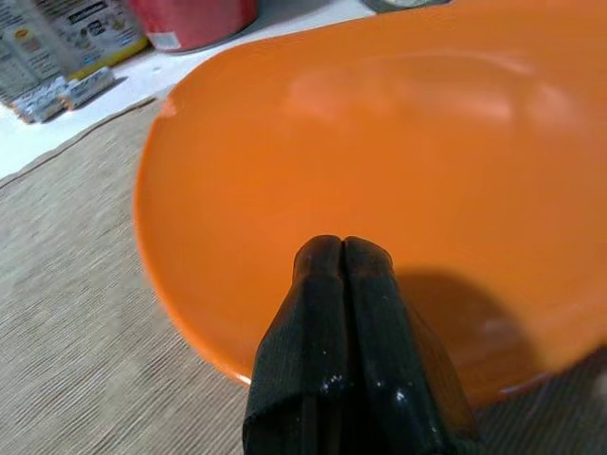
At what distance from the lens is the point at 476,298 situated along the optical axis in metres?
0.107

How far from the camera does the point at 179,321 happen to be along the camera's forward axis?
126mm

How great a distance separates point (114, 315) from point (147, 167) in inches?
3.11

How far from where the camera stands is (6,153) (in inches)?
10.71

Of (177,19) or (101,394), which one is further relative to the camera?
(177,19)

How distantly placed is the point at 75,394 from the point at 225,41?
0.966 feet

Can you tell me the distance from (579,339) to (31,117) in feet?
1.192

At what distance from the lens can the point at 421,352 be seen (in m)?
0.061

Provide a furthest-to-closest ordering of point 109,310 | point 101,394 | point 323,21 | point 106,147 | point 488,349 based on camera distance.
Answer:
point 323,21 > point 106,147 > point 109,310 > point 101,394 > point 488,349

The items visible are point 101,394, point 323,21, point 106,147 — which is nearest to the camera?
point 101,394

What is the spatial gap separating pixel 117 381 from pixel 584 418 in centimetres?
12.9

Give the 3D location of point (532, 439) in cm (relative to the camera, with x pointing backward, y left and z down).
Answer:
(-9.1, -5.4, 5.1)

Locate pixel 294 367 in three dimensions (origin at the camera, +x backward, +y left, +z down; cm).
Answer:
(-6.0, 0.2, 2.2)

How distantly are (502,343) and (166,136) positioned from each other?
18.3cm

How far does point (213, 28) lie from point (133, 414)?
0.303m

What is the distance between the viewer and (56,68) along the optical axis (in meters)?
0.330

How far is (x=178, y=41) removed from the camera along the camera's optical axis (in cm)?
32.2

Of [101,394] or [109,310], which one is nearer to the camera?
[101,394]

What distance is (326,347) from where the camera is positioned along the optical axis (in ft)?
0.201

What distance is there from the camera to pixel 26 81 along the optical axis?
32.4 cm

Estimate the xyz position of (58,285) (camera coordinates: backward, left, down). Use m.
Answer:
(-0.160, 0.104, 0.025)

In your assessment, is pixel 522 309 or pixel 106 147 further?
pixel 106 147

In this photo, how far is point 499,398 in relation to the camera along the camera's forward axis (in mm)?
92
